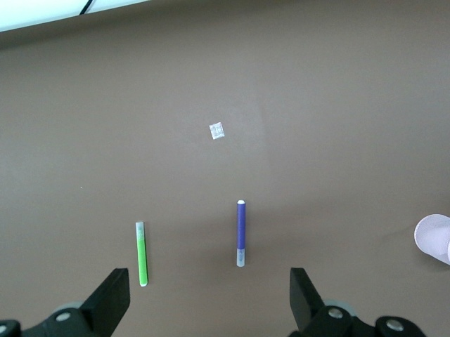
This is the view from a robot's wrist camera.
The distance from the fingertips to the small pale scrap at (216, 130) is 0.41 m.
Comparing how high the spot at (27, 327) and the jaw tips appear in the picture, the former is lower.
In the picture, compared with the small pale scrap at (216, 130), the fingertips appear lower.
